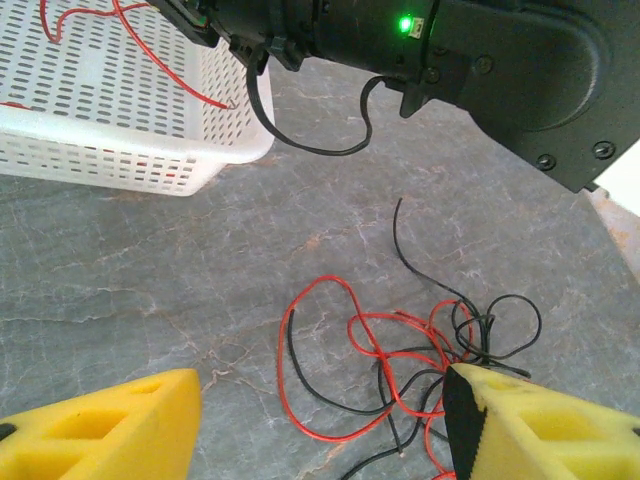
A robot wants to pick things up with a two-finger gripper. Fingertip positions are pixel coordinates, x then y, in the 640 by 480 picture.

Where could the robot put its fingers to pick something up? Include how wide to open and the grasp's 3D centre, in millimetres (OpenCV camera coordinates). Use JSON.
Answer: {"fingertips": [[422, 359], [460, 316]], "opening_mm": 76, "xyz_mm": [124, 93, 380]}

